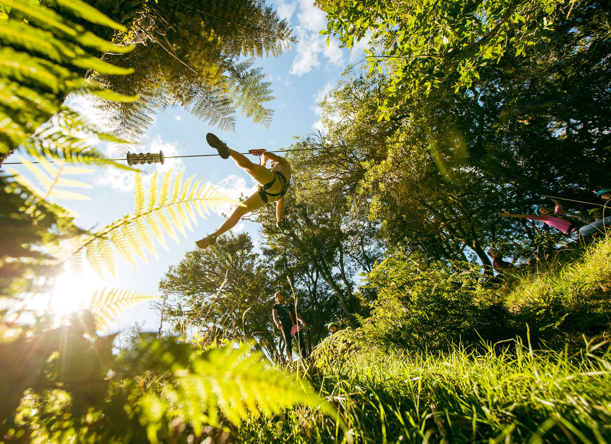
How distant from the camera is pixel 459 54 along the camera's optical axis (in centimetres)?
313

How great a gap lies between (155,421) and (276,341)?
13.8 m

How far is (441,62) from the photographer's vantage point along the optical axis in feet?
11.1

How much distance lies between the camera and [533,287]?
3.22 meters

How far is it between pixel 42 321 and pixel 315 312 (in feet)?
46.3

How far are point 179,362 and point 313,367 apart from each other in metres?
1.54

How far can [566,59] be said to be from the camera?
6324 mm

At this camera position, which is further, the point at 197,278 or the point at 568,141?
the point at 197,278

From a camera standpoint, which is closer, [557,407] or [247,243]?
[557,407]

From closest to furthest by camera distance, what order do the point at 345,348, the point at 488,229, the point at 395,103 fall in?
the point at 345,348 < the point at 395,103 < the point at 488,229

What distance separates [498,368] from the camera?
1.39 meters

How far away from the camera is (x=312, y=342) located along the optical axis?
1231 cm

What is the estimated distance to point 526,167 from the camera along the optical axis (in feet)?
22.2

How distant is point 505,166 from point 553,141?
1642mm

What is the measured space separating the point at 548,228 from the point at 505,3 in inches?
267

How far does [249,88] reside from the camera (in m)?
3.11

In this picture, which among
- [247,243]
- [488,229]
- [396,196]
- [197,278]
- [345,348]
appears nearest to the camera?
[345,348]

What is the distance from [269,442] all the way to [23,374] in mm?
961

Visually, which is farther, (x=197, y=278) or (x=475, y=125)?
(x=197, y=278)

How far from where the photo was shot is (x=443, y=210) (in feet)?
25.0

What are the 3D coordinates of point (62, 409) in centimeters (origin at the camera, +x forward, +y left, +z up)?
(49, 52, -40)

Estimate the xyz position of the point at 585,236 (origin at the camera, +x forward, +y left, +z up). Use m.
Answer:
(4.09, -5.04, -0.25)

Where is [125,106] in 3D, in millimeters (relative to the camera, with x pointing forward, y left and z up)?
(3041, 2400, 1549)
